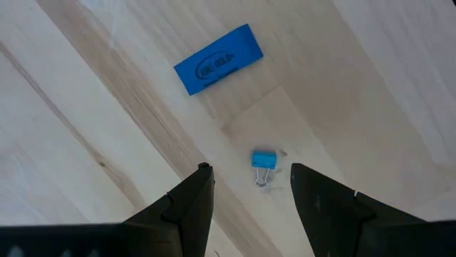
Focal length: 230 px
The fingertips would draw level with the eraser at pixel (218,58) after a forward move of 4.2 cm.
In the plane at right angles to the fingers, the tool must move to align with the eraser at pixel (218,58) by 1.7 cm to the left and 4.9 cm up.
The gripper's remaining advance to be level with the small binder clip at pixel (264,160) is 3.6 cm.
